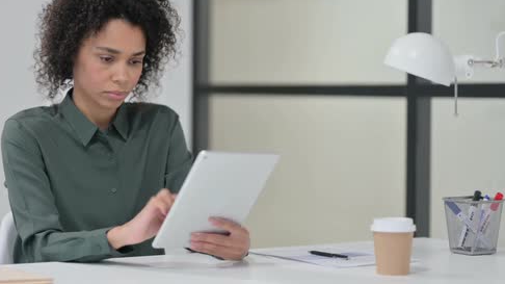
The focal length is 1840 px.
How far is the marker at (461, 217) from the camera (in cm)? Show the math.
Edges: (445, 200), (474, 228)
Real size across the view ≈ 9.4 cm
Size in the image = √((474 - 445)² + (228 - 200)²) = 40 px
Depth = focal length · real size / size in the image = 1840 · 9.4 / 40 = 432.4 cm
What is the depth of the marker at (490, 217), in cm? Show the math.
Edges: (492, 197), (485, 246)
Real size across the view ≈ 11.6 cm
Size in the image = √((492 - 485)² + (246 - 197)²) = 49 px
Depth = focal length · real size / size in the image = 1840 · 11.6 / 49 = 435.6 cm
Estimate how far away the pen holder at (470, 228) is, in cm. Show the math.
Edges: (443, 201), (504, 201)
Real size across the view ≈ 14.3 cm
Size in the image = 504 - 443 = 61 px
Depth = focal length · real size / size in the image = 1840 · 14.3 / 61 = 431.3 cm
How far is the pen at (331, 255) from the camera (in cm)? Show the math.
Edges: (308, 252), (348, 257)
Real size across the view ≈ 8.7 cm
Size in the image = √((348 - 308)² + (257 - 252)²) = 40 px
Depth = focal length · real size / size in the image = 1840 · 8.7 / 40 = 400.2 cm
